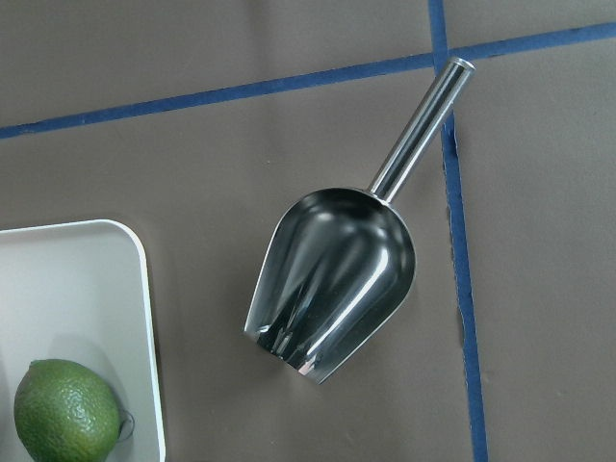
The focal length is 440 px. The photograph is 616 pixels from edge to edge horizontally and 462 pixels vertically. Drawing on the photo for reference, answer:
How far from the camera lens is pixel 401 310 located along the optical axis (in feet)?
1.081

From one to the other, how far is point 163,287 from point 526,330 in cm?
27.8

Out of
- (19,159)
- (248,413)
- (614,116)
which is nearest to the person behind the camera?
(614,116)

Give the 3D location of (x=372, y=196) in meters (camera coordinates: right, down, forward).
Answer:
(0.041, -0.021, 0.281)

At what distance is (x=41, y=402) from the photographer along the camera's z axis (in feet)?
1.051

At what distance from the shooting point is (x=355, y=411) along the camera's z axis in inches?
13.33

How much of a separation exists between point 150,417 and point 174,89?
10.49 inches

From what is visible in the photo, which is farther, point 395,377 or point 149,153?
point 149,153

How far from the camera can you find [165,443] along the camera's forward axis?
36.7cm

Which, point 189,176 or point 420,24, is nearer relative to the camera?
point 420,24

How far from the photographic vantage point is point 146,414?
1.186 ft

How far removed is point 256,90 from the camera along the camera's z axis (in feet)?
1.124

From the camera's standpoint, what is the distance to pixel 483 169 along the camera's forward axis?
0.315 meters

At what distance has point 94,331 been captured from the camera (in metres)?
0.369

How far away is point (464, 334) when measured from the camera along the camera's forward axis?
32.2 cm

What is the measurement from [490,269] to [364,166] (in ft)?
0.382

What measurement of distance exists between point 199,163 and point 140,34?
117mm

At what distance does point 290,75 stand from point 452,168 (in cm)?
14.0

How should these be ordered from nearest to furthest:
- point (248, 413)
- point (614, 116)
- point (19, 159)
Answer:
point (614, 116), point (248, 413), point (19, 159)

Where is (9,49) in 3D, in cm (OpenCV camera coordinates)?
(-25.9, -15.6, 38.2)

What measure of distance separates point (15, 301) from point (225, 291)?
0.189 meters

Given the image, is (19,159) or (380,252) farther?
(19,159)

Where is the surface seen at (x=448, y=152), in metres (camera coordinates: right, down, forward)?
(0.100, -0.055, 0.319)
